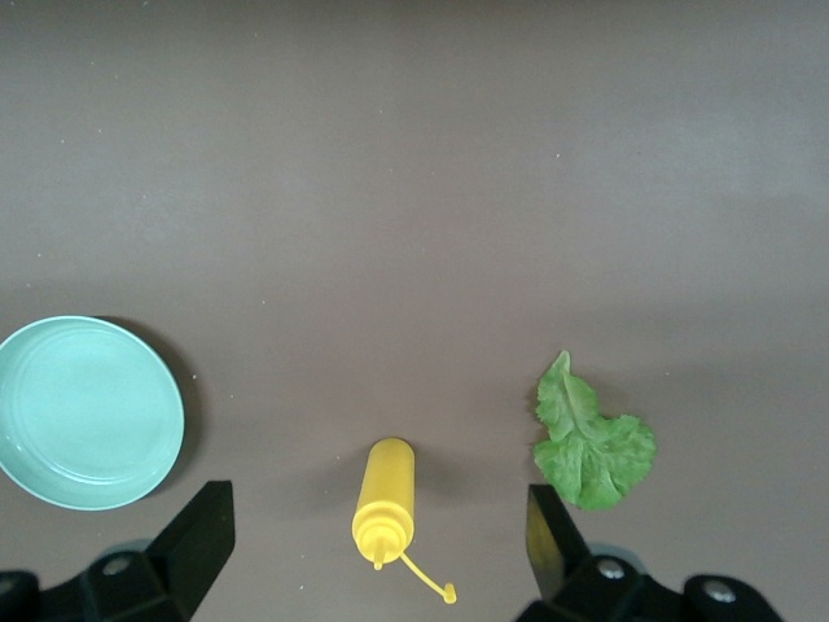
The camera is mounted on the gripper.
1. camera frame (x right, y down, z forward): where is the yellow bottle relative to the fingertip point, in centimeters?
(-1.4, 9.3, 20.9)
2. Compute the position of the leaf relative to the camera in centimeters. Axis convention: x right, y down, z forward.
(17.9, 14.6, 50.8)
